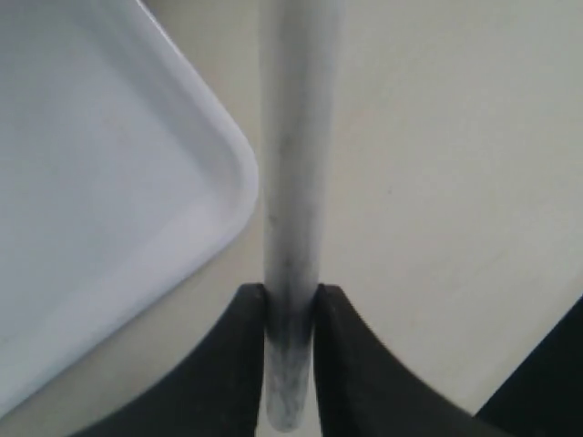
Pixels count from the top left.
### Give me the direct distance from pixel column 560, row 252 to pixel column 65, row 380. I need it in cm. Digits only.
21.5

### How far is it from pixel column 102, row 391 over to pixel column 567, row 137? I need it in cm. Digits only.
21.1

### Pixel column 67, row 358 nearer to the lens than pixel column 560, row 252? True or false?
true

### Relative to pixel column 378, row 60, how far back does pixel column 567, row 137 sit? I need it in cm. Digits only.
2.8

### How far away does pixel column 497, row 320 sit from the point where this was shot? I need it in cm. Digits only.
21.1

